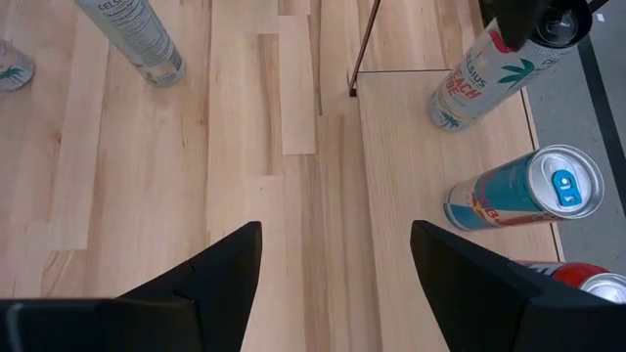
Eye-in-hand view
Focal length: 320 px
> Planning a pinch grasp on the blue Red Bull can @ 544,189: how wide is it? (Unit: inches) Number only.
2
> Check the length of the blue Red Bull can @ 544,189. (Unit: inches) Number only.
5
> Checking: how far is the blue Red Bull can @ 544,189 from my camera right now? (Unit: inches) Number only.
8
